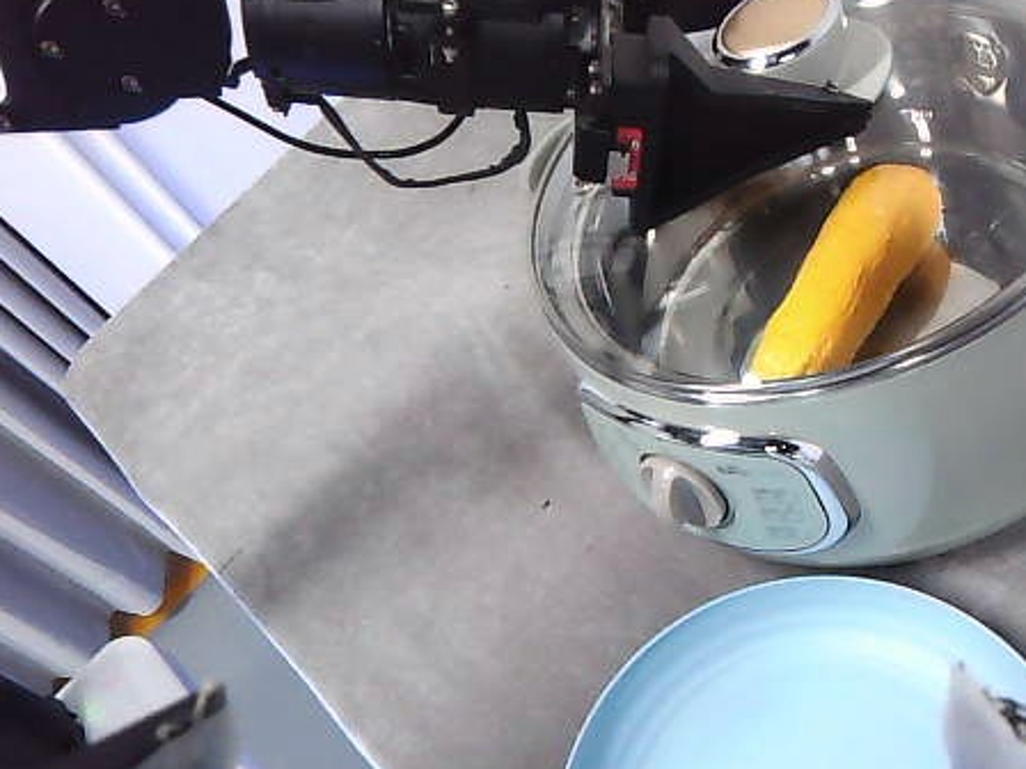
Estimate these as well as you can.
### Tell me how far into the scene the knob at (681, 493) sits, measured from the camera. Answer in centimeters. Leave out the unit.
39.8

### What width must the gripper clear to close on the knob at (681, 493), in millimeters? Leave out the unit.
39

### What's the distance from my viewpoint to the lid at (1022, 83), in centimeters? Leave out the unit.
41.8

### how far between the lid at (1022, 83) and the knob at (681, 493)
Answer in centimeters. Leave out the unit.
21.7

